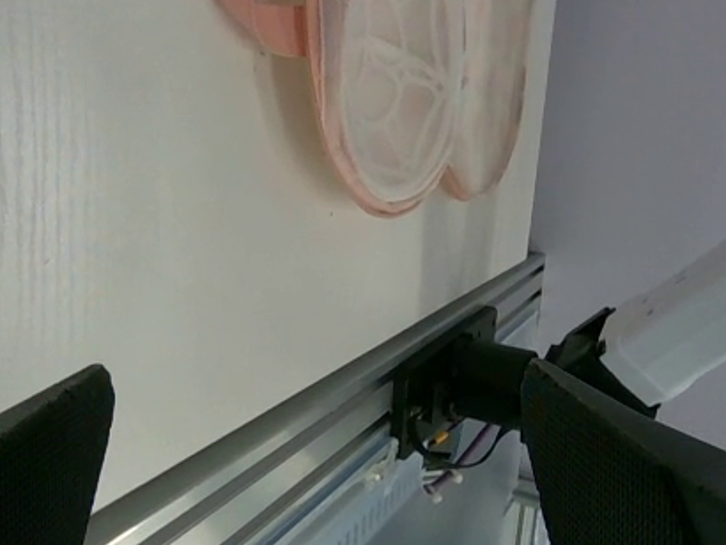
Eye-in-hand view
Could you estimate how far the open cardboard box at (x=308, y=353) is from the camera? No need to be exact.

I can't find the open cardboard box in this picture.

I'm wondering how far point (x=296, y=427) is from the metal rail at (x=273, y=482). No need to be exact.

0.03m

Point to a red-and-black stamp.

This image doesn't seem to have a red-and-black stamp in it.

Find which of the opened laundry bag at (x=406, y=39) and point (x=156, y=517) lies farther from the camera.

the opened laundry bag at (x=406, y=39)

